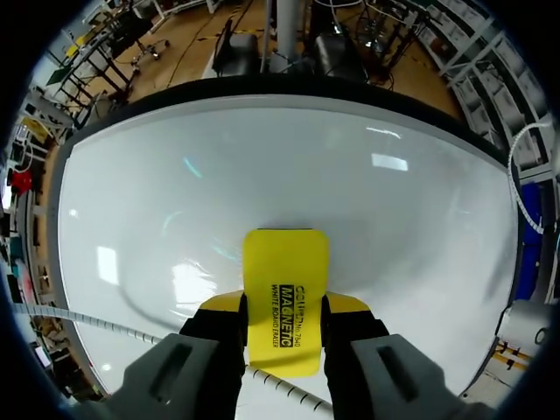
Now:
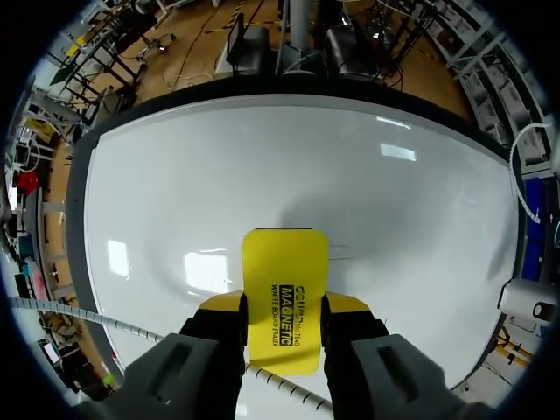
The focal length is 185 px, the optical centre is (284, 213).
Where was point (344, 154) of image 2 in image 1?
[309, 167]
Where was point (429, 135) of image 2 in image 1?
[424, 139]
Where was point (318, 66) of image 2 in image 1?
[306, 73]
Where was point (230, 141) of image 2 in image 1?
[174, 155]
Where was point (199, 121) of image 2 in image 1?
[149, 133]
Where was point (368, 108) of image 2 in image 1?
[346, 107]
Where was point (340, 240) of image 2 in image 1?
hidden
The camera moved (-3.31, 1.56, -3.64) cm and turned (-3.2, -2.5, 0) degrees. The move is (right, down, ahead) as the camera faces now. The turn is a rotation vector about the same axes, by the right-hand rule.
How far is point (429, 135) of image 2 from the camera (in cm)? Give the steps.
In image 1: (424, 139)
Lens distortion: too large to triangulate
Depth ≈ 15.8 cm
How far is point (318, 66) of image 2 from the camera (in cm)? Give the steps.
In image 1: (306, 73)
Lens distortion: too large to triangulate
Depth ≈ 68.1 cm
